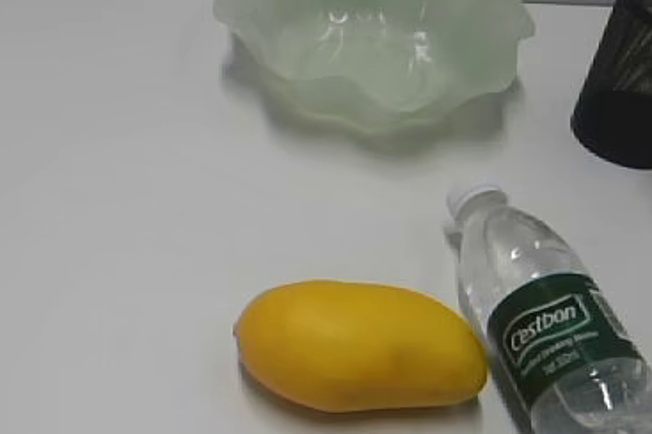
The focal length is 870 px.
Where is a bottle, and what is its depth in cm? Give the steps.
Pixel: (596, 402)
Edge pixels: (497, 353), (601, 295)
Size in pixels = √((601 - 497)² + (353 - 295)²) = 119 px
Actual size ≈ 5.6 cm
Depth = focal length · actual size / size in pixels = 870 · 5.6 / 119 = 40.9 cm
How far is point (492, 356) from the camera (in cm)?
46.1
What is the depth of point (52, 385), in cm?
42.8
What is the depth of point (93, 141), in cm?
55.3
